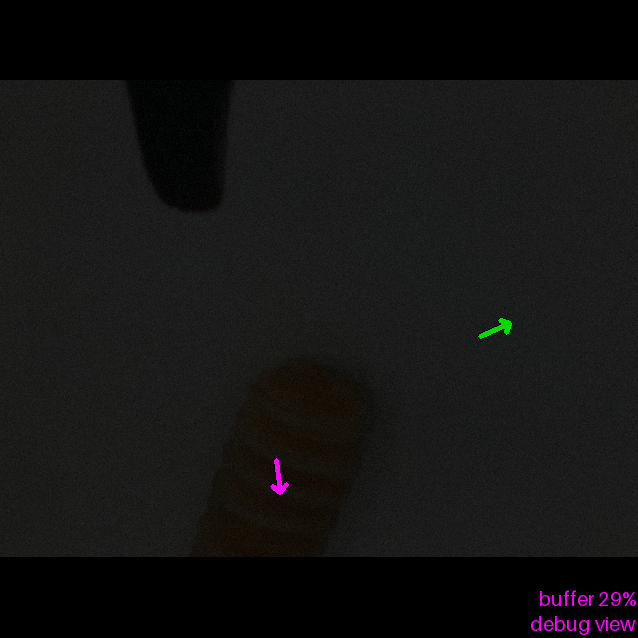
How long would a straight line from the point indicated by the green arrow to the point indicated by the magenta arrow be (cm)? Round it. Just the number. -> 14
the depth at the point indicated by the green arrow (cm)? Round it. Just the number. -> 50
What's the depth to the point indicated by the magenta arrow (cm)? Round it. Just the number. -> 50
